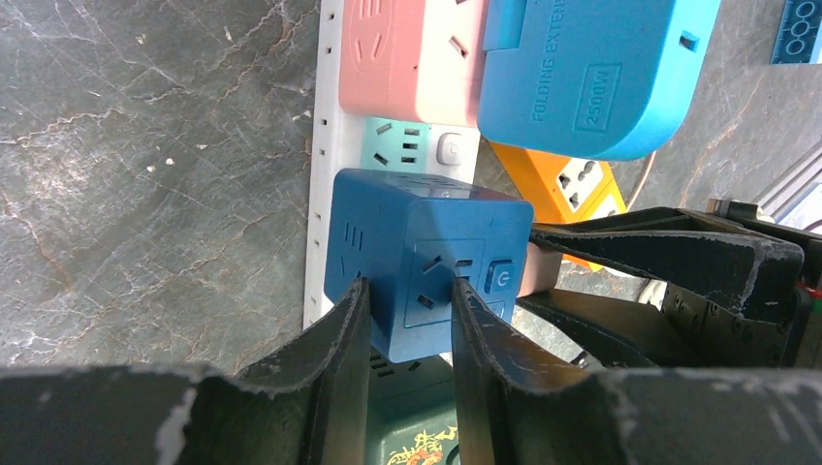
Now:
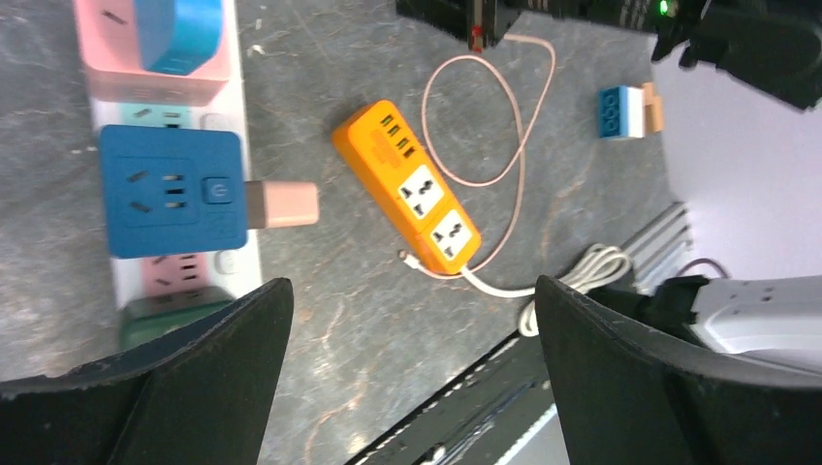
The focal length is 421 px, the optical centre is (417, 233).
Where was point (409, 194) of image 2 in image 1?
[567, 182]
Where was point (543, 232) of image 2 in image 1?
[682, 194]
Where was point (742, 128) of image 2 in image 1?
out of view
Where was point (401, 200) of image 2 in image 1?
[558, 191]
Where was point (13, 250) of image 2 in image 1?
[99, 310]
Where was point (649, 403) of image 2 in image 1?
on the gripper
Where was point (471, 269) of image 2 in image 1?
hidden
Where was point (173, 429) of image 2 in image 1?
on the gripper
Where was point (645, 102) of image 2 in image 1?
out of view
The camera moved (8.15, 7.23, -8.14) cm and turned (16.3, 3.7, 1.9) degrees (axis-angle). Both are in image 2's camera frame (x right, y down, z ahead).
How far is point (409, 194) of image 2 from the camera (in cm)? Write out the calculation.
Match in image 1: (567, 182)
Lens distortion: small
With the camera's turn undone = (567, 182) rotated by (-16.3, -3.7, -1.9) degrees = (538, 298)
Shift in x = 538 − 409 = 129 px
Pixels from centre = 538 − 417 = 121 px
Depth = (focal length × move right − pixels from centre × move ahead) ÷ shift = (421 × 8.15 − 121 × (-8.14)) ÷ 129 = (3431.15 − (-984.94)) ÷ 129 = 4416.09 ÷ 129 = 34.2 cm
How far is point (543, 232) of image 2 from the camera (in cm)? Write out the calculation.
Match in image 1: (682, 194)
Lens distortion: small
With the camera's turn undone = (682, 194) rotated by (-16.3, -3.7, -1.9) degrees = (649, 306)
Shift in x = 649 − 543 = 106 px
Pixels from centre = 649 − 417 = 232 px
Depth = (focal length × move right − pixels from centre × move ahead) ÷ shift = (421 × 8.15 − 232 × (-8.14)) ÷ 106 = (3431.15 − (-1888.48)) ÷ 106 = 5319.63 ÷ 106 = 50.2 cm
